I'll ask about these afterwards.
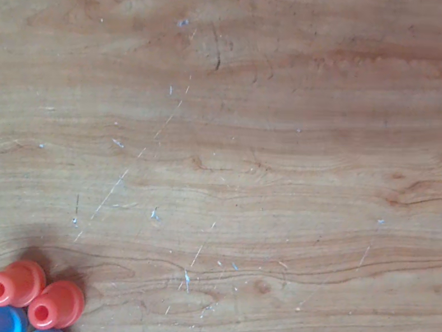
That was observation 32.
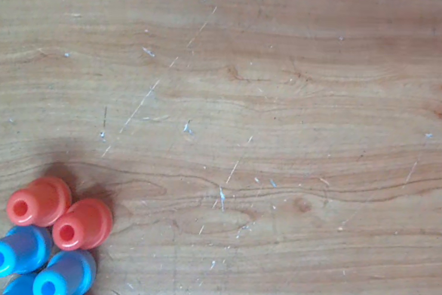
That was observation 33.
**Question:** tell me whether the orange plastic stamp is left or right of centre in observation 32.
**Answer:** Left.

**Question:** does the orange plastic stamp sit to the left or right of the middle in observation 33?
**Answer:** Left.

